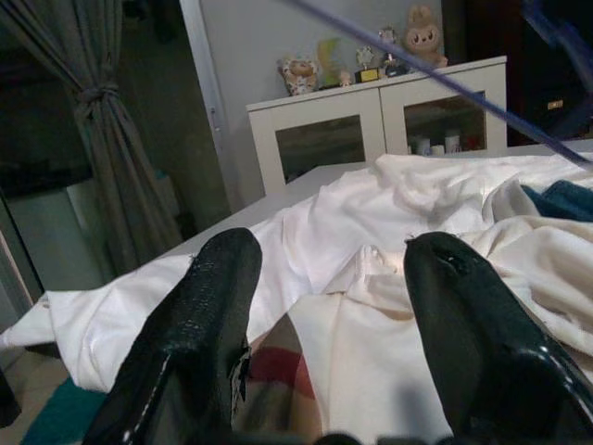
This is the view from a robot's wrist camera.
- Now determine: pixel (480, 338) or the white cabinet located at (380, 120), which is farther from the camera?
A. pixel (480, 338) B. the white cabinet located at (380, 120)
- B
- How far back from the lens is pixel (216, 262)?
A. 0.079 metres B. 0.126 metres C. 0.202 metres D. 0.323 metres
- A
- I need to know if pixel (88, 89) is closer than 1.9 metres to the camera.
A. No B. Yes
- B
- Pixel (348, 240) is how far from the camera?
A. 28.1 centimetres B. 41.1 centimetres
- B
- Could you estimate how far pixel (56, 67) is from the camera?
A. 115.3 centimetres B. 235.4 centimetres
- A
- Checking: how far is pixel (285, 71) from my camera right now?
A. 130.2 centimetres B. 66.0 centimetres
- A
